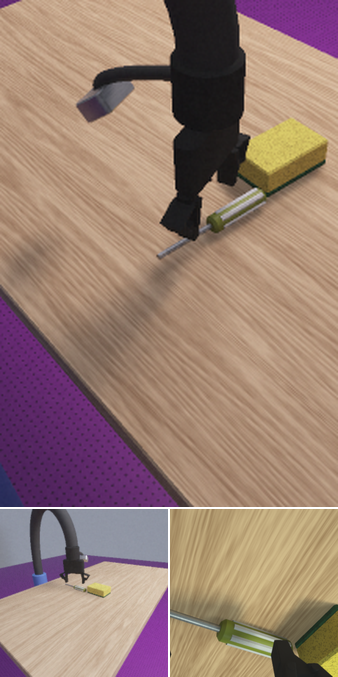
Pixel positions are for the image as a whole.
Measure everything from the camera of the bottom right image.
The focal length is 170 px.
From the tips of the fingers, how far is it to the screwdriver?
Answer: 0.6 in
